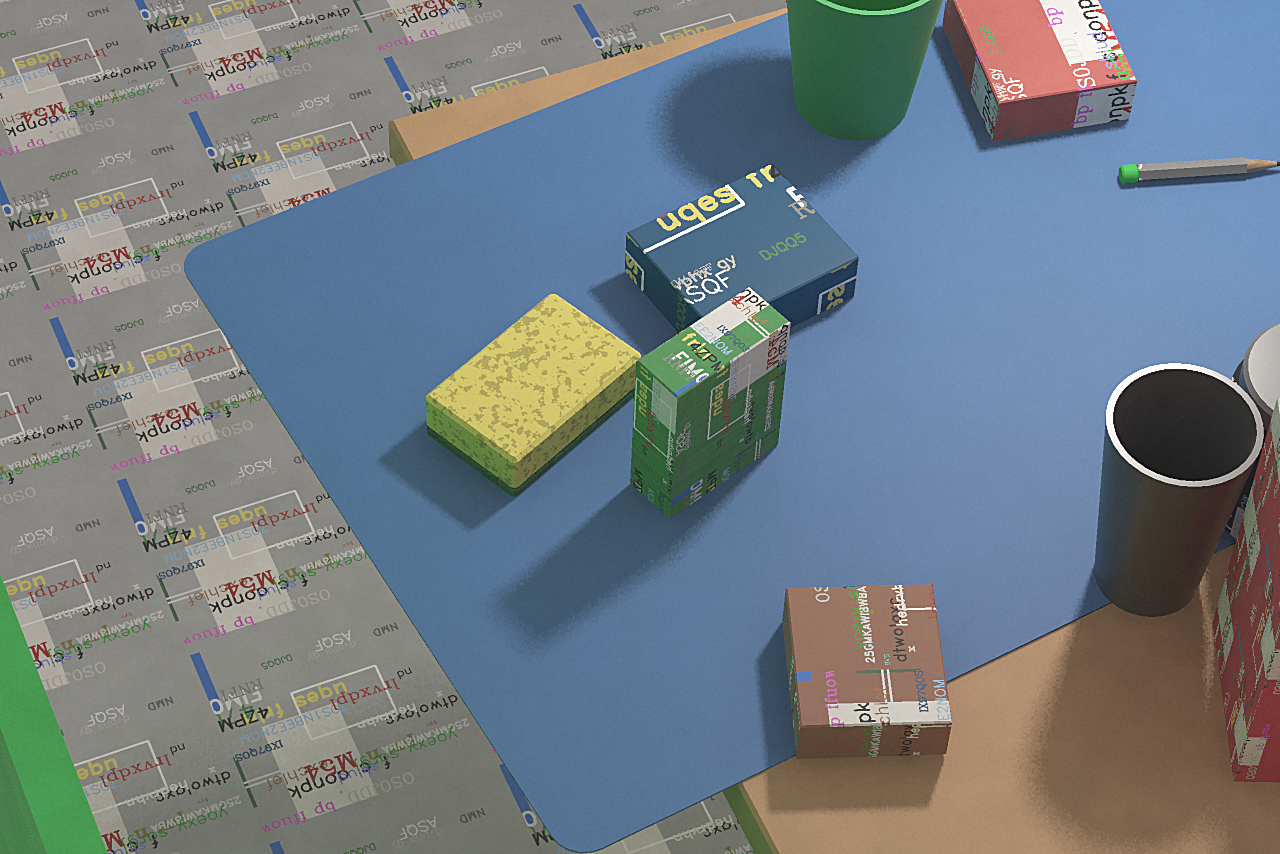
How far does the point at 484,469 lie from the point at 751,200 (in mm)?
203

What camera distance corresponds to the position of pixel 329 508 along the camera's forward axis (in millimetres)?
2438

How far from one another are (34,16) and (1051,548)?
4.644 ft

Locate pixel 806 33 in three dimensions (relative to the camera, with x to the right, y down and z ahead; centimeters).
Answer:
(8.4, -19.9, 168.4)

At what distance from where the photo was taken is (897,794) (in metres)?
1.49

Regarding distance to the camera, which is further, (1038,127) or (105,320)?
(105,320)

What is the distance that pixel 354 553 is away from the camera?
241.3 centimetres

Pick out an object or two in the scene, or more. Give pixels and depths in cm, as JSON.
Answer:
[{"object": "cup", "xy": [1158, 512], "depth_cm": 148.0}, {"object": "pencil", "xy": [1192, 169], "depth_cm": 172.2}]

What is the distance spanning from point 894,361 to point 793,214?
90 mm

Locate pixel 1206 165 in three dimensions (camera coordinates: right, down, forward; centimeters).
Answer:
(29.3, -13.5, 172.3)

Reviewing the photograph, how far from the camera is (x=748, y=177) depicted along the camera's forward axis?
1.68m

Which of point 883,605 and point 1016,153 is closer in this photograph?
point 883,605

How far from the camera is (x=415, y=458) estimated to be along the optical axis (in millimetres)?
1598

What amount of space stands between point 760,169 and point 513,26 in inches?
43.48

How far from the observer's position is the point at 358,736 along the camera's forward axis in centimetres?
231.5

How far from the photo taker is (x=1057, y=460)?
1.61m

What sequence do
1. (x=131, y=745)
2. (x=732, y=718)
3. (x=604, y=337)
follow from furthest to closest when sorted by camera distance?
(x=131, y=745)
(x=604, y=337)
(x=732, y=718)

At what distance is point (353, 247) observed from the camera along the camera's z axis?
168.1cm
